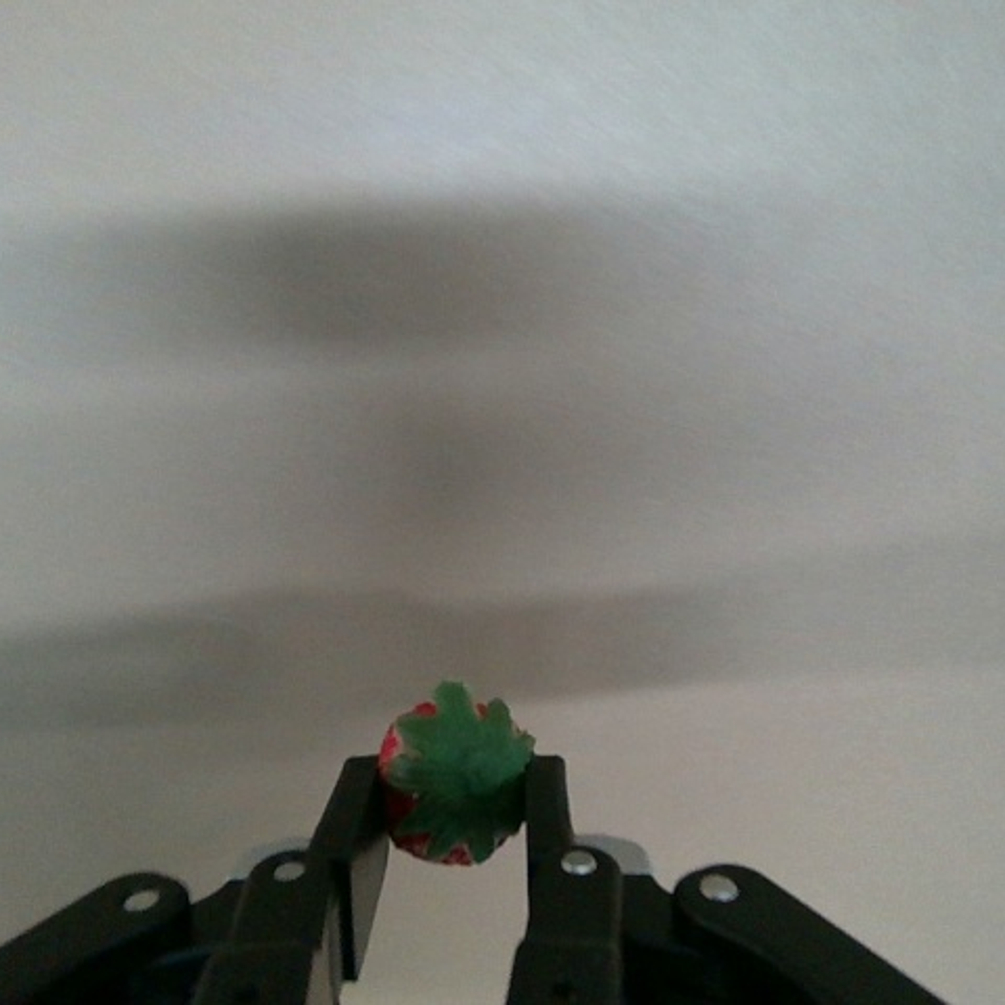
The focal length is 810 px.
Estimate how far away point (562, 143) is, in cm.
16.4
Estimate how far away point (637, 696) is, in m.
0.212
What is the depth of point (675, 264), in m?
0.173
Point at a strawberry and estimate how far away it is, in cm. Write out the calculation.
Location: (453, 788)
Edges: (437, 861), (468, 687)
Size in the image = sqrt((468 - 437)^2 + (861 - 687)^2) = 177 px
Actual size: about 3.2 cm
Depth = focal length * actual size / size in the image = 810 * 3.2 / 177 = 14.6 cm
